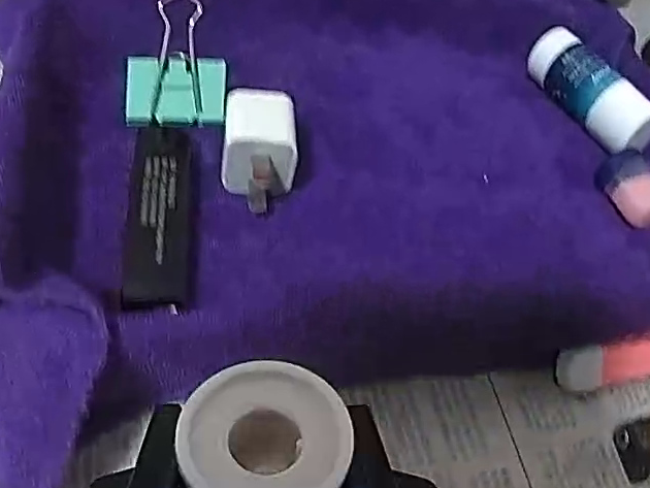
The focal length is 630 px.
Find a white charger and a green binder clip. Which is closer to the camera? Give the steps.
White charger: pixel (261, 149), depth ≈ 22.3 cm
Green binder clip: pixel (169, 88), depth ≈ 25.3 cm
Compare the depths: 22.3 < 25.3
Closer to the camera: white charger
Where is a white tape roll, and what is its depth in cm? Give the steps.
Pixel: (267, 442)
Edge pixels: (186, 486), (353, 437)
Apparent size = √((353 − 186)² + (486 − 437)²) = 174 px
Physical size ≈ 2.8 cm
Depth = focal length × physical size ÷ apparent size = 630 × 2.8 ÷ 174 = 10.1 cm
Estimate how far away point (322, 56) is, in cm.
30.4
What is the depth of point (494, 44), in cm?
32.7
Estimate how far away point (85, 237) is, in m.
0.216
